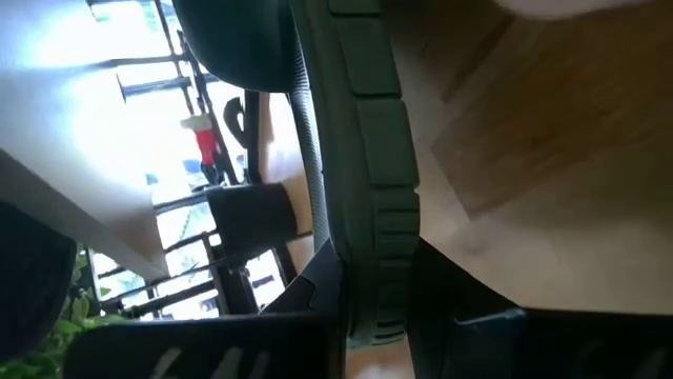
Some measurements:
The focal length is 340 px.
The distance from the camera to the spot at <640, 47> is 76 millimetres.
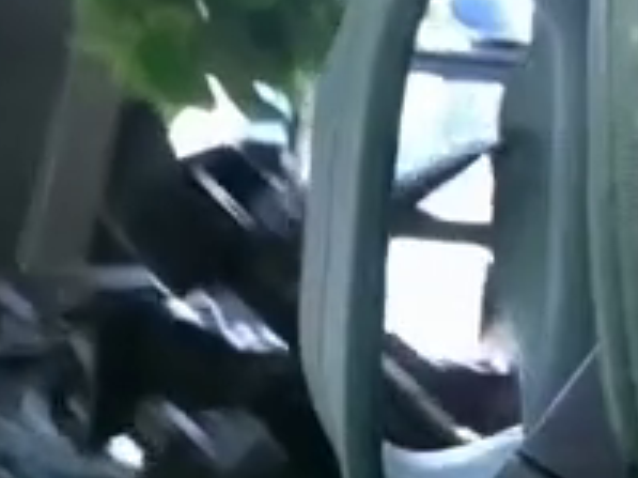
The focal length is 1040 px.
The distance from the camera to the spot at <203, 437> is 333 millimetres.
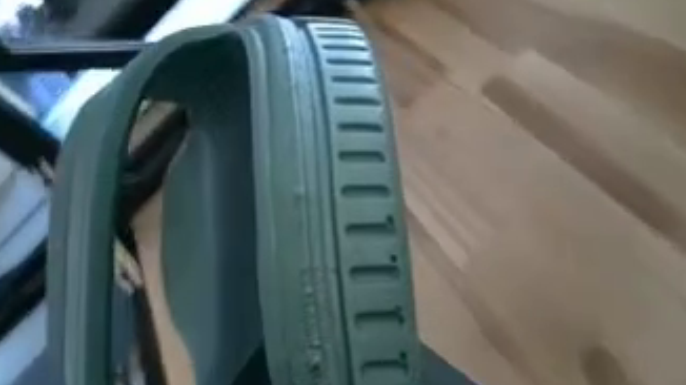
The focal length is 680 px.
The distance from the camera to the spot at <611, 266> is 364 millimetres.
